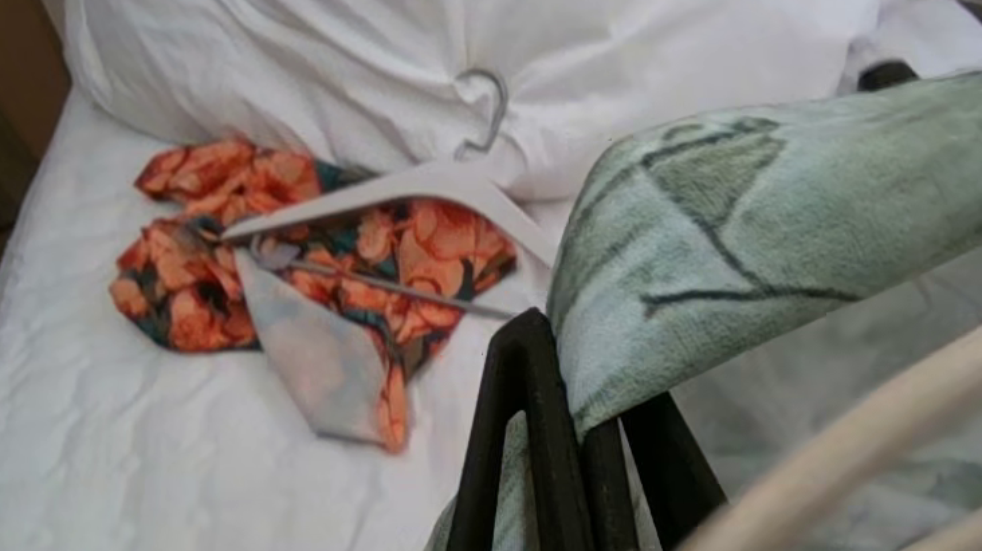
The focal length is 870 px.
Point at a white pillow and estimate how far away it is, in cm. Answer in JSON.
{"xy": [289, 8], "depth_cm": 88.1}
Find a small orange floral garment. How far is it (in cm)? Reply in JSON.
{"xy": [420, 243], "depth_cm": 85.9}
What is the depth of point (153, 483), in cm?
74.4
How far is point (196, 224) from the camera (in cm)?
89.4
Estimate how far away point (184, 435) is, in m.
0.78
